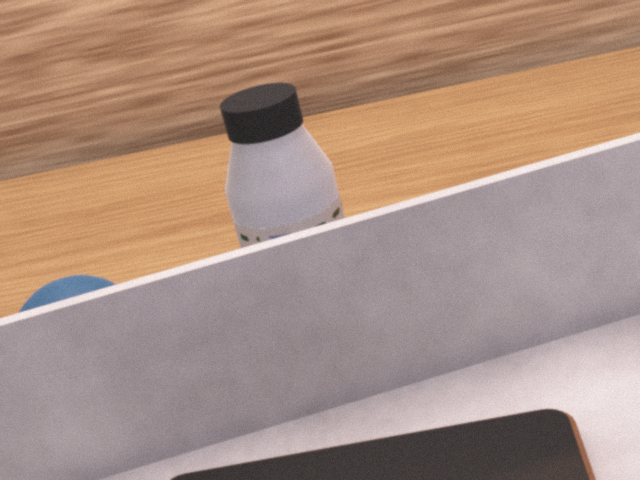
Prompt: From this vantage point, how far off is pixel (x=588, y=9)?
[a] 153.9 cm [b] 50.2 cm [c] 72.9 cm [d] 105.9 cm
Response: [c] 72.9 cm

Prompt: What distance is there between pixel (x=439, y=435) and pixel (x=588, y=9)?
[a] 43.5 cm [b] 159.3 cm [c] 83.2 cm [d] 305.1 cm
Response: [a] 43.5 cm

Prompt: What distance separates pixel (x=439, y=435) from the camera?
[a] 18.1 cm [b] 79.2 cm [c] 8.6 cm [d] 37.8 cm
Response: [d] 37.8 cm

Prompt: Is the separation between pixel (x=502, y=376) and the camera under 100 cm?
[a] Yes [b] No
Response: [a] Yes

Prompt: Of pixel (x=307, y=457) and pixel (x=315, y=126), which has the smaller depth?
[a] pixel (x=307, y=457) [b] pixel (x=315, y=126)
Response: [a] pixel (x=307, y=457)

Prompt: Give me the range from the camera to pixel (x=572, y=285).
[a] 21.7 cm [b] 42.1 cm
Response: [b] 42.1 cm

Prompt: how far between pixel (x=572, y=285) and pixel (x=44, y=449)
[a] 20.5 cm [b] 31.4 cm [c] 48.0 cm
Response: [a] 20.5 cm

